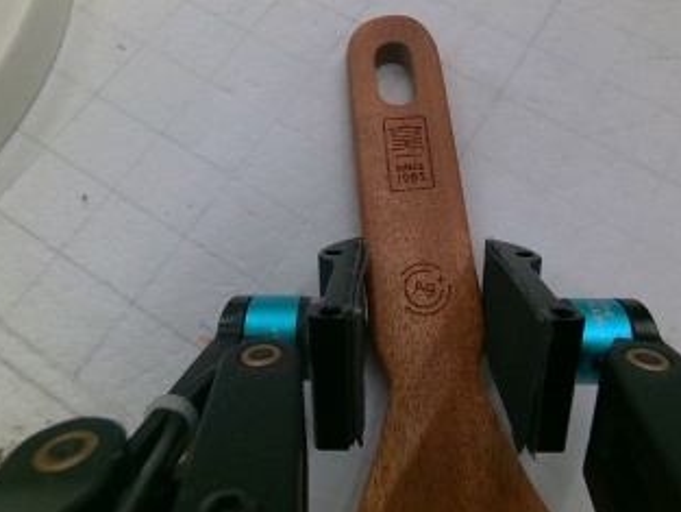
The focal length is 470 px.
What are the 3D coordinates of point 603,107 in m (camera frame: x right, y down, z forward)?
(0.073, -0.041, 0.125)

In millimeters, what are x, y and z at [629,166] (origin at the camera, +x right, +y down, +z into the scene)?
(77, -24, 119)

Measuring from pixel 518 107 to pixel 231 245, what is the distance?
85mm

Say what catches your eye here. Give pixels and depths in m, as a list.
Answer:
- spatula (423,214): 0.095 m

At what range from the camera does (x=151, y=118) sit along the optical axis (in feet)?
0.434

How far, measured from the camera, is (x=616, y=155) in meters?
0.120

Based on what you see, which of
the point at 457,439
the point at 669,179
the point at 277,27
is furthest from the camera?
the point at 277,27

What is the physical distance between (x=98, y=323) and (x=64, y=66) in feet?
0.252

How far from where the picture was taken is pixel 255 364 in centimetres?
6.7

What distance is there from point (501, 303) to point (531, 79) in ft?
0.258

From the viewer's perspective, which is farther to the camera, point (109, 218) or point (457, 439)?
point (109, 218)

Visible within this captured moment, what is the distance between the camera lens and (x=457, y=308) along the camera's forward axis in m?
0.089

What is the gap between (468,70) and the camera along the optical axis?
0.131m

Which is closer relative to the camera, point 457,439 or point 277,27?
point 457,439

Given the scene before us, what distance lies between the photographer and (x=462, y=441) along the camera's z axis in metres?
0.081

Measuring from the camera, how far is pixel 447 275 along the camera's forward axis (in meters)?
0.091

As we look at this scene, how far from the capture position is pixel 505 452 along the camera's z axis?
80 millimetres

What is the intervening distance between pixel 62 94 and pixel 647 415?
0.506 feet
